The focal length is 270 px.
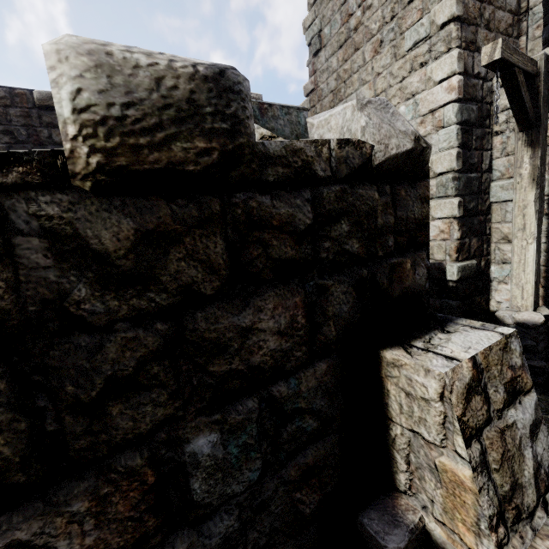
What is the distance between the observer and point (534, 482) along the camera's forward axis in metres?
1.50

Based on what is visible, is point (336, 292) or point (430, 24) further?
point (430, 24)

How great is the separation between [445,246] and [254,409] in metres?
5.57

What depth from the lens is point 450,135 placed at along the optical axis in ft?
16.4

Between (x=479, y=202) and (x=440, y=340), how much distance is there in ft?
17.1

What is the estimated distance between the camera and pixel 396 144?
5.26 feet

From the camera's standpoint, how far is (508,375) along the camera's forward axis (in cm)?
156

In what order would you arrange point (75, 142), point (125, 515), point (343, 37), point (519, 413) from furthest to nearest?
point (343, 37), point (519, 413), point (125, 515), point (75, 142)

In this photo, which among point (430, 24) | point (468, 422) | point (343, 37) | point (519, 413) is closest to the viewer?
point (468, 422)

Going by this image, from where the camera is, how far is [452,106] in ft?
16.0

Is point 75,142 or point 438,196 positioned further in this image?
point 438,196

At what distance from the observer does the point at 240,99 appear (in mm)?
1053

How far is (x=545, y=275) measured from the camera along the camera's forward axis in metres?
5.00

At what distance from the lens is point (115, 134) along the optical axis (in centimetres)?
85

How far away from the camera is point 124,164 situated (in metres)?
0.87

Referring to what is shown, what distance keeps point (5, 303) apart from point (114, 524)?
0.90 meters

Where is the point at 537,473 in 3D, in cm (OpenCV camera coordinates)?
(146, 111, 153)

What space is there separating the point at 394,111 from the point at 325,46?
802cm

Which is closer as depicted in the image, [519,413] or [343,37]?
[519,413]

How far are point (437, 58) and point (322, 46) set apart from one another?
402 cm

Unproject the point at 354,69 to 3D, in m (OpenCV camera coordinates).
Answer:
(1.99, -5.10, 6.82)

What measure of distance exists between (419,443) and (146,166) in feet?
6.16

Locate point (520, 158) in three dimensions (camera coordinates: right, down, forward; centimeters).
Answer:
(358, -169, 400)
